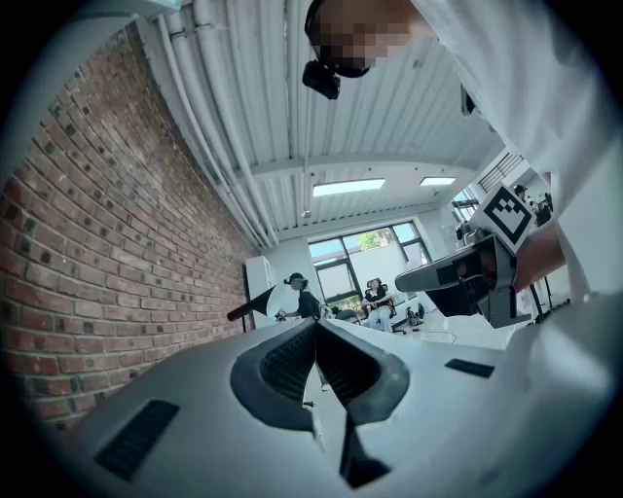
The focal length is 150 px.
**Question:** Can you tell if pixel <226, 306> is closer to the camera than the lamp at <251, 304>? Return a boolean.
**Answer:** False

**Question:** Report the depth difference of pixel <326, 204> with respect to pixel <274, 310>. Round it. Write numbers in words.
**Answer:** Two hundred thirty-nine centimetres.

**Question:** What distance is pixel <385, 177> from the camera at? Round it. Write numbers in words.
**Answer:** Two hundred fifty-six centimetres.

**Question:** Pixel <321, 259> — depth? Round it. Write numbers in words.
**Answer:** Three hundred fifty-seven centimetres.

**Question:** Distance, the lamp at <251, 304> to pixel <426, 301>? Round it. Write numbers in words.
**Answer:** Three hundred seventy-five centimetres.

